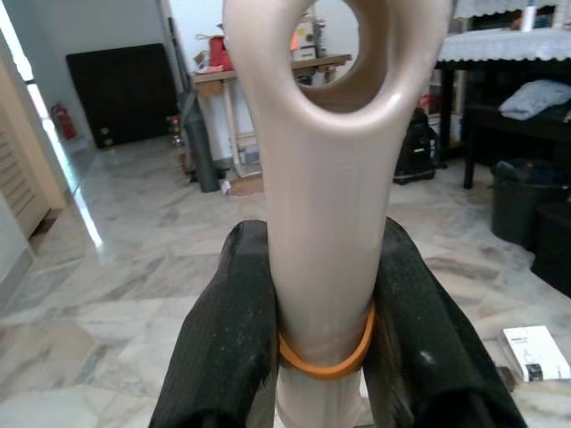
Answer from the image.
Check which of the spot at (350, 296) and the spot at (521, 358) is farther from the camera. It's the spot at (521, 358).
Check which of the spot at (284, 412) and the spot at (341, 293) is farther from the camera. It's the spot at (284, 412).
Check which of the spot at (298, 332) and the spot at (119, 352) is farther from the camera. It's the spot at (119, 352).
